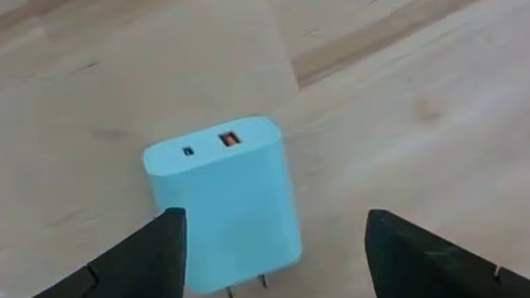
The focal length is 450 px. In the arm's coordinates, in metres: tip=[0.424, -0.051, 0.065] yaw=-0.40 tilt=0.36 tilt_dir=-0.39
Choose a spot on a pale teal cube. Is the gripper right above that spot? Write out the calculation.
Pale teal cube: at (221, 209)
Where the gripper would land: (232, 176)
Gap right in the picture ≈ -0.003 m
Gap up in the picture ≈ -0.010 m
Picture right, in the arm's axes = (cos(yaw), sin(yaw)) = (cos(-0.40), sin(-0.40)) = (0.921, -0.389)
Picture up, in the arm's axes = (-sin(yaw), cos(yaw)) = (0.389, 0.921)
Move = gap right × picture right + gap up × picture up = -0.003 × (0.921, -0.389) + (-0.010) × (0.389, 0.921) = (-0.007, -0.008) m
Goal = tip + move = (0.424, -0.051) + (-0.007, -0.008) = (0.417, -0.059) m
Length of the move = √((-0.007)² + (-0.008)²) = 0.011 m
Lined up (within 0.02 m)? 0.011 < 0.02, so yes
